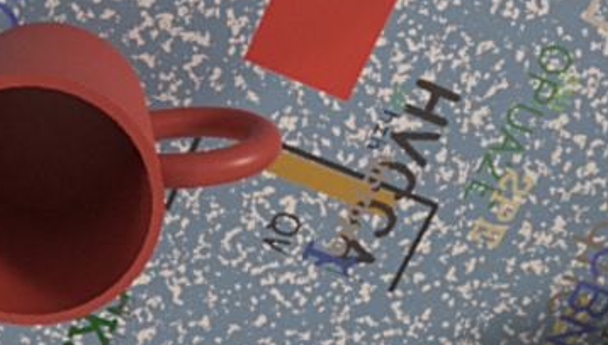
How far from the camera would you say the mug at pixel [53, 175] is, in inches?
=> The mug at pixel [53, 175] has a depth from the camera of 11.2 inches.
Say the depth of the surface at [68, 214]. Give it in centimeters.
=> Relative to the camera, the surface at [68, 214] sits at a depth of 28.2 centimeters.
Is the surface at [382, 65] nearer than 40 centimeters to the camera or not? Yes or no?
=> Yes.
